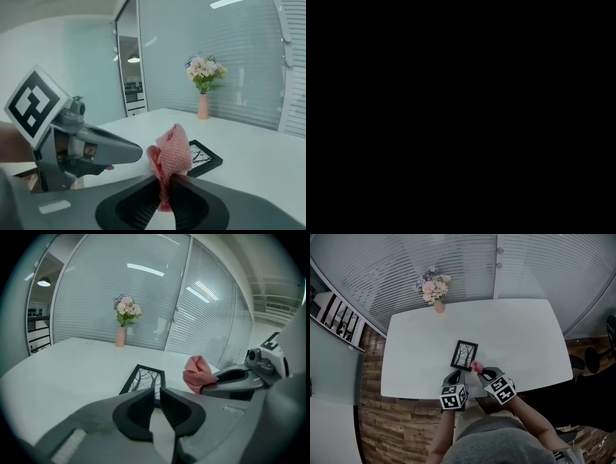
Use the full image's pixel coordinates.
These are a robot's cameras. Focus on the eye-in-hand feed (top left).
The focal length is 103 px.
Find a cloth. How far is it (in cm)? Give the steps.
Position in the image: (170, 152)
Endpoints: (153, 172), (191, 163)
Size in pixels = √((191 - 153)² + (172 - 163)²) = 39 px
True size ≈ 4.1 cm
Distance = focal length · true size / size in pixels = 103 · 4.1 / 39 = 10.8 cm
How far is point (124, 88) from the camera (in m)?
1.988
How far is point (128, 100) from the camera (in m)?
2.114
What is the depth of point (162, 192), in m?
0.098
